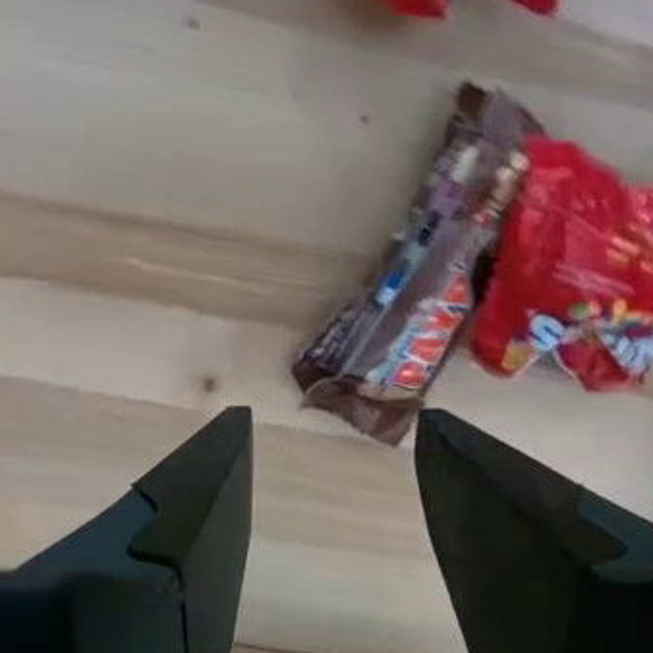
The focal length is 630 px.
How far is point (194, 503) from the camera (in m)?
0.07
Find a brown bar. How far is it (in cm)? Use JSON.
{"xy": [422, 283], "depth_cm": 16.2}
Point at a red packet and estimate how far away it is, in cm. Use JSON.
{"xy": [596, 273], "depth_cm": 16.0}
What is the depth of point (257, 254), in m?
0.18
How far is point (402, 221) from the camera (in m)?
0.18
